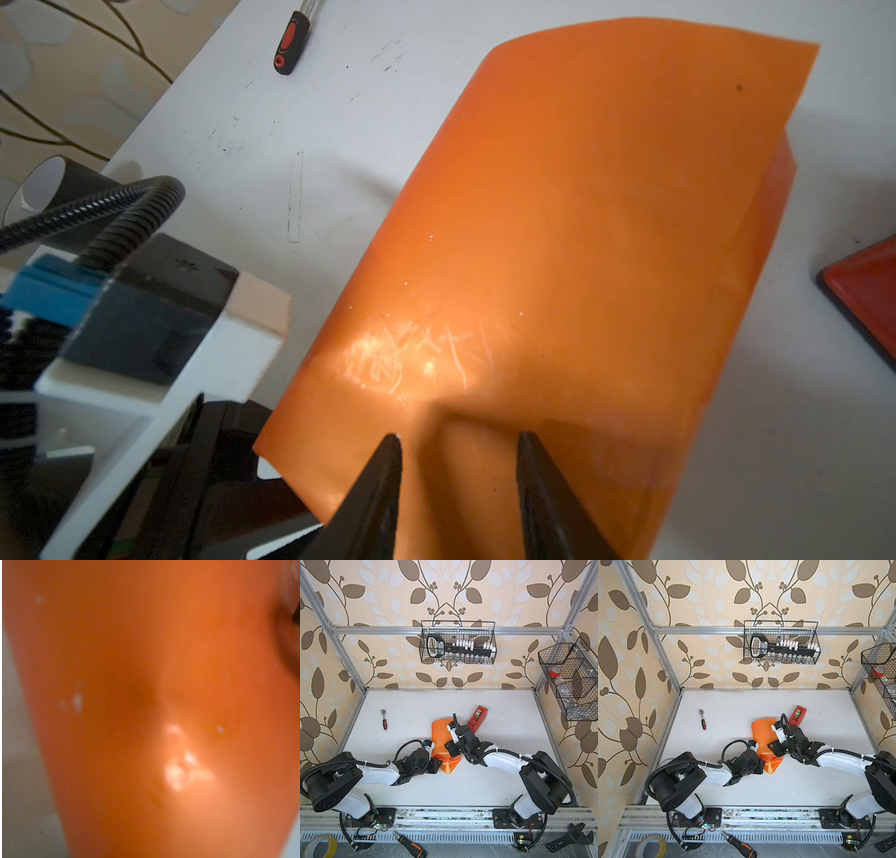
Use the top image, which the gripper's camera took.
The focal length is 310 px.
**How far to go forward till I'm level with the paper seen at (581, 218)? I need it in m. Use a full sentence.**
Moving straight along its axis, the tool tip reaches the level of the paper seen at (581, 218) after 0.040 m.

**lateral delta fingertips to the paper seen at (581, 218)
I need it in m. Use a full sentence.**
Seen from the wrist camera, the paper seen at (581, 218) is offset from the fingertips by 0.043 m right.

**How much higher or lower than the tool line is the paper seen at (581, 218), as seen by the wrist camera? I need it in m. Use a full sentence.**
In the tool frame, the up-or-down offset from the tool line to the paper seen at (581, 218) is 0.055 m up.

